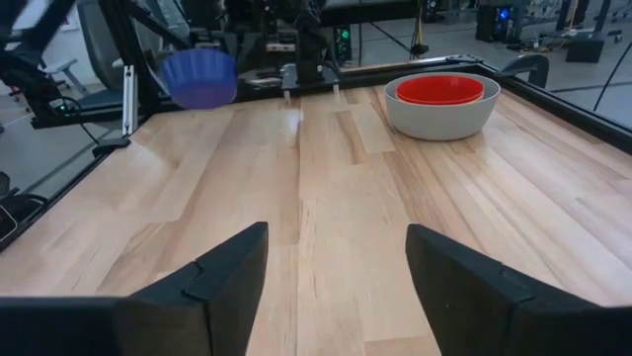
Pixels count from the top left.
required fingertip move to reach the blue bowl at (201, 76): 16.6 cm left; 3.4 cm up; 36.7 cm forward
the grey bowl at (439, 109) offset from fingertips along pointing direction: 32.6 cm
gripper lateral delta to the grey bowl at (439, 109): 15.3 cm right
